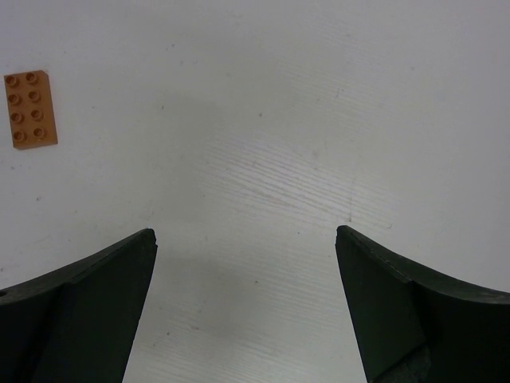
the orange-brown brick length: 0.063 m
